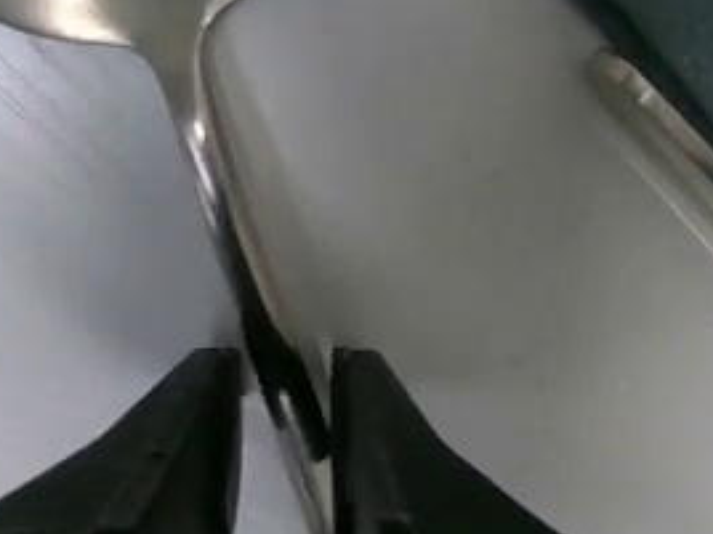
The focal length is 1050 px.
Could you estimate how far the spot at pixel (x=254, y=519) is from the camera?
It's about 16.0 centimetres away.
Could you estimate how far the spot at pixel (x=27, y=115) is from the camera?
It's about 13.2 centimetres away.
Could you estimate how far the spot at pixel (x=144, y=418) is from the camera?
It's about 11.4 centimetres away.
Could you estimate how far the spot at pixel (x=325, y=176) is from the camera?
It's about 13.5 centimetres away.
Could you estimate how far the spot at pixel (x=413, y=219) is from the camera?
It's about 13.8 centimetres away.
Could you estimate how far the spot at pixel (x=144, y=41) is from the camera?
It's about 12.5 centimetres away.
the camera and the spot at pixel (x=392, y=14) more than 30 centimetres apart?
no
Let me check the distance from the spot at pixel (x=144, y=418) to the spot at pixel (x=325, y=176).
The distance is about 4.0 centimetres.
